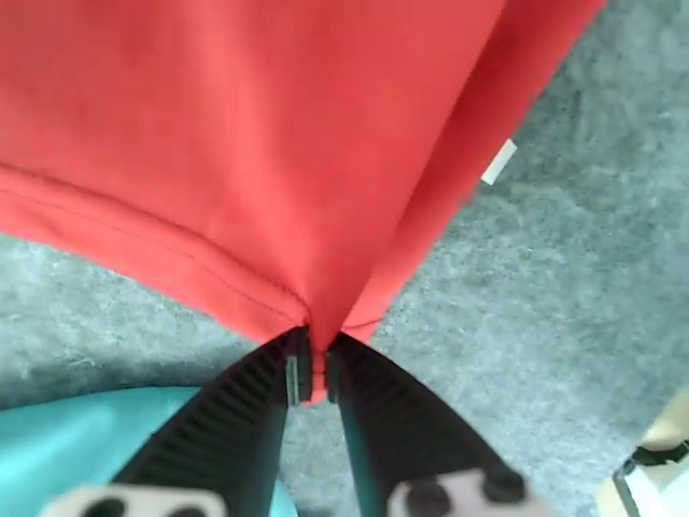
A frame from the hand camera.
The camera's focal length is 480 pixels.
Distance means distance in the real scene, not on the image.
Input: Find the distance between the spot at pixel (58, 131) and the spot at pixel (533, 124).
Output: 13.7 cm
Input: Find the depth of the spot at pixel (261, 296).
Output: 14.9 cm
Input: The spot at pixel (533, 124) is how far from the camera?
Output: 15.2 cm
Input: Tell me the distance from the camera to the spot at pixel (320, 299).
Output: 14.1 cm
